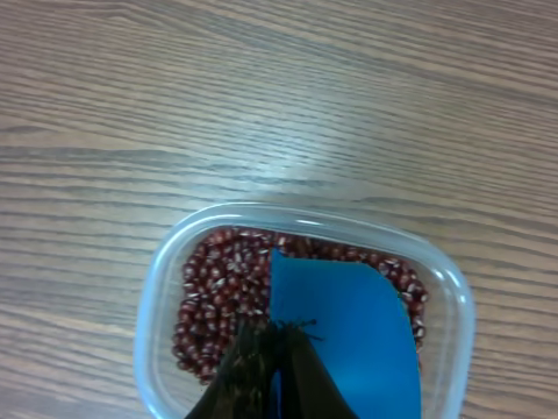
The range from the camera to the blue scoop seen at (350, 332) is 0.115 m.
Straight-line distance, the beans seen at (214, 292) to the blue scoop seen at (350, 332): 0.103 m.
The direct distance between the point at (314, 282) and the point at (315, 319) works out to 0.016 m.
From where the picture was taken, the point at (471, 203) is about 0.248 m away.
